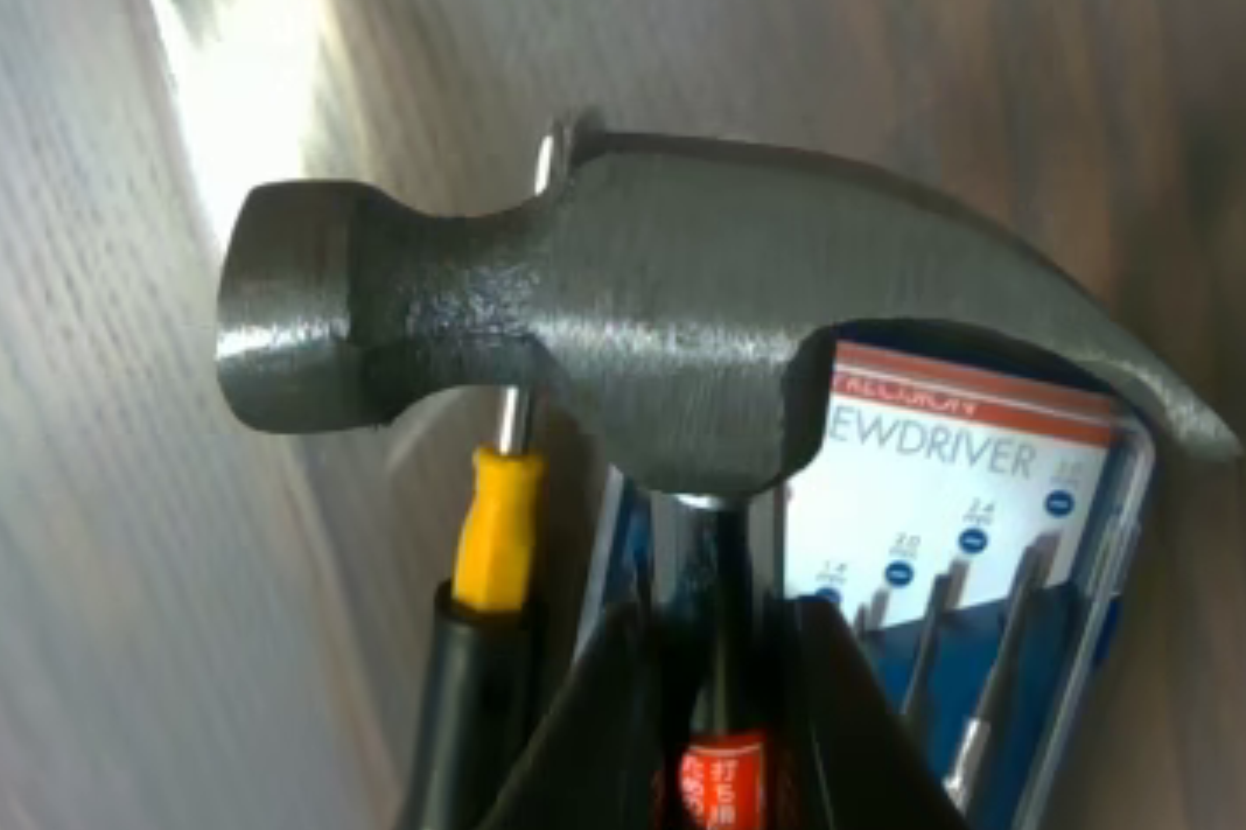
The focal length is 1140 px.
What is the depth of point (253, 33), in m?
0.171
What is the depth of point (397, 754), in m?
0.196
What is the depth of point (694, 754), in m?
0.081
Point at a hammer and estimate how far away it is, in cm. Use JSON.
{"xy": [652, 295], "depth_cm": 8.0}
